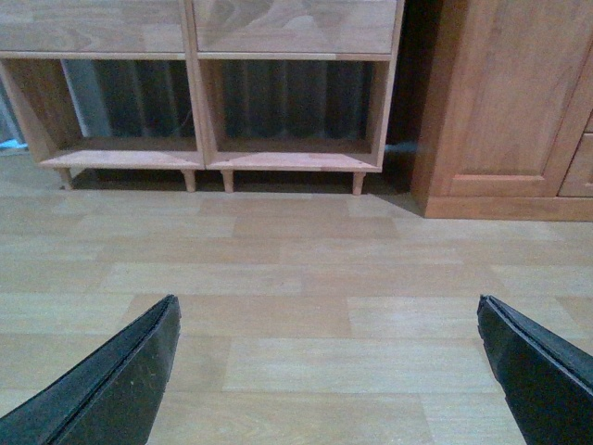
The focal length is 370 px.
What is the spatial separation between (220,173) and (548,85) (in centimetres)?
111.8

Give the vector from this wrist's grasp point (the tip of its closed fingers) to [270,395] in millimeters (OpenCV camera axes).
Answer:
(-55, 275, 549)

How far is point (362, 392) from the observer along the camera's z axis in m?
0.66

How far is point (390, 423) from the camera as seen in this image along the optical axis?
0.61 m

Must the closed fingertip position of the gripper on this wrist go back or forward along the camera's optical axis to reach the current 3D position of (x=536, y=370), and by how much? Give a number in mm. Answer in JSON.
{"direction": "back", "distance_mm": 21}

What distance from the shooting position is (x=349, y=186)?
55.98 inches

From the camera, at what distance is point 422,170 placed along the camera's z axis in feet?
3.93

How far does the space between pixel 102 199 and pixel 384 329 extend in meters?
1.07

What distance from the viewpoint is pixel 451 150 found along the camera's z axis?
1076 mm

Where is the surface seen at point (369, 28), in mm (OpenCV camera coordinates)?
(195, -537, 990)

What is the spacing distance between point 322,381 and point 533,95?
3.032 ft

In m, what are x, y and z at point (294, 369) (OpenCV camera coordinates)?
(-0.005, 0.270, 0.697)

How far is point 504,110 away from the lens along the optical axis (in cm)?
100.8

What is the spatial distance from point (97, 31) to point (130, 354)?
1200mm

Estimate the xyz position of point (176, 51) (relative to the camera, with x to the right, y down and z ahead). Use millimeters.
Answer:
(-337, -492, 1026)

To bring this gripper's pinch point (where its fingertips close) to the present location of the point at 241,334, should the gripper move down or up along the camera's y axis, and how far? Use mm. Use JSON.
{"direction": "down", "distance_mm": 201}

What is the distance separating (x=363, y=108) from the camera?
1.48 meters

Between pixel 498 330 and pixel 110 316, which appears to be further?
pixel 110 316

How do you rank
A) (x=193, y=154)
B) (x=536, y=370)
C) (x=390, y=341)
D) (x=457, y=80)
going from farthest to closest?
1. (x=193, y=154)
2. (x=457, y=80)
3. (x=390, y=341)
4. (x=536, y=370)

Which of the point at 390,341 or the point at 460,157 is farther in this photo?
the point at 460,157

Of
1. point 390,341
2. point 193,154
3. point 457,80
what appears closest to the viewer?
point 390,341

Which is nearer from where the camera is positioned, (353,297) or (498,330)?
(498,330)

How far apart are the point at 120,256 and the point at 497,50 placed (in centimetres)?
112.2

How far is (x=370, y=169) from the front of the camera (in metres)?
1.27

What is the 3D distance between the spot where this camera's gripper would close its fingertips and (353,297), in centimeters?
79.3

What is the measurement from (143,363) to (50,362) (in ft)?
2.54

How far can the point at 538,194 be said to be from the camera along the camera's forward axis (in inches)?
44.99
